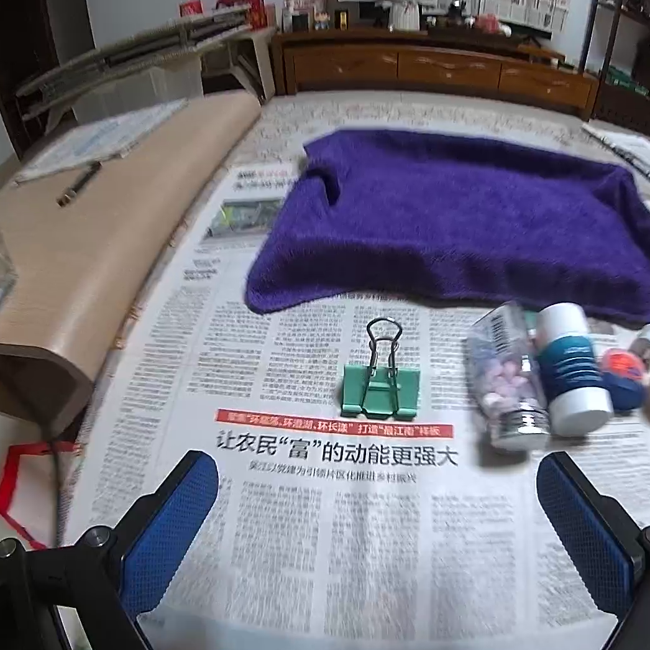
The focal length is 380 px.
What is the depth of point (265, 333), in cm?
23.9
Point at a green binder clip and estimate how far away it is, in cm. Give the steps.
Location: (381, 388)
Opposite edges: (344, 365), (419, 370)
Size in pixels = sqrt((419 - 344)**2 + (370 - 365)**2) = 75 px
Actual size ~ 4.0 cm
Depth = focal length * actual size / size in pixels = 380 * 4.0 / 75 = 20.3 cm
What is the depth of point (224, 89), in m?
1.611
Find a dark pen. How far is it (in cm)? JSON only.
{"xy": [77, 185], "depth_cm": 28.9}
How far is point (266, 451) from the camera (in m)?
0.192
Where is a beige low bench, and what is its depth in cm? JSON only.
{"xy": [92, 249], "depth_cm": 23.4}
